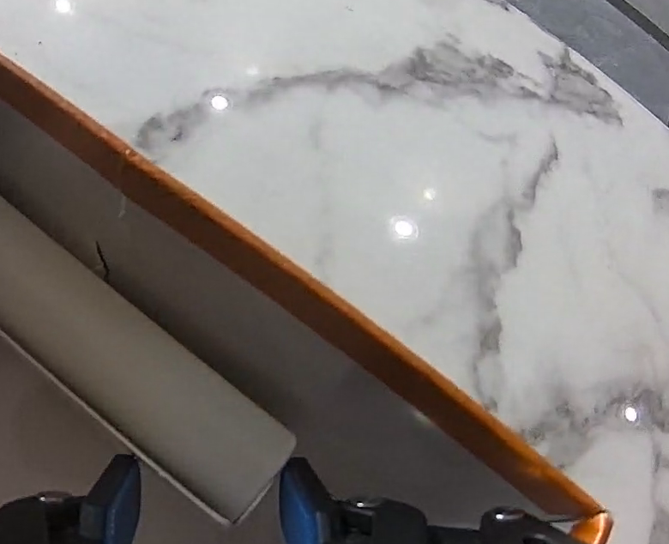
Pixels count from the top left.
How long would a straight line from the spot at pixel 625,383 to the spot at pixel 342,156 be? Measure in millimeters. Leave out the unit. 156
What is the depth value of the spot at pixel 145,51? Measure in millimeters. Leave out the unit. 263
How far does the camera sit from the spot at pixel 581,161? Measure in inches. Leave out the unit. 12.0
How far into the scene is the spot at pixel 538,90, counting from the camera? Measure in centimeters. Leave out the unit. 31.8
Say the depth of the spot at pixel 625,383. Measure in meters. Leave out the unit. 0.258
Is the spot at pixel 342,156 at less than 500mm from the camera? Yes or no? yes
